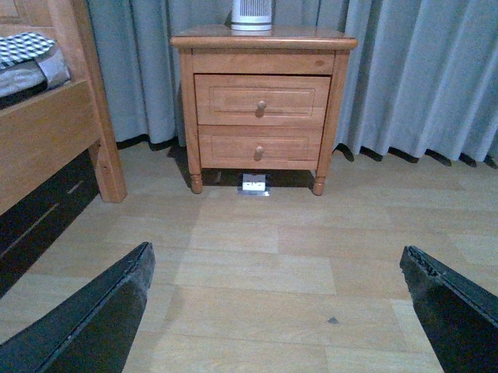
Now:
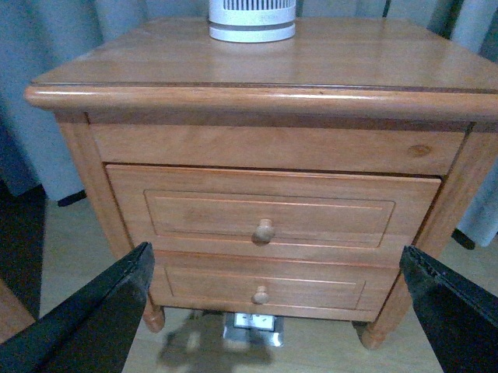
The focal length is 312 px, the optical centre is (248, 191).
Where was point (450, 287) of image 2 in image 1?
on the gripper
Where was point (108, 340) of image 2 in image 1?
on the gripper
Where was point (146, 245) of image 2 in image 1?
on the gripper
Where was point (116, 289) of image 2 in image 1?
on the gripper
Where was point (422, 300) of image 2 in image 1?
on the gripper
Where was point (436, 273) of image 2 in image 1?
on the gripper
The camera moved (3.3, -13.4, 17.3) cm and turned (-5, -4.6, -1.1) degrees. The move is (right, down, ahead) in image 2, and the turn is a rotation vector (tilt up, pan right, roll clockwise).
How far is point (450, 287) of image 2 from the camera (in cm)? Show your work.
Same point in image 1: it moves with the camera, so can't triangulate
Depth ≈ 8.0 cm
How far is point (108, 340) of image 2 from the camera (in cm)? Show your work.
Same point in image 1: it moves with the camera, so can't triangulate
Depth ≈ 7.5 cm
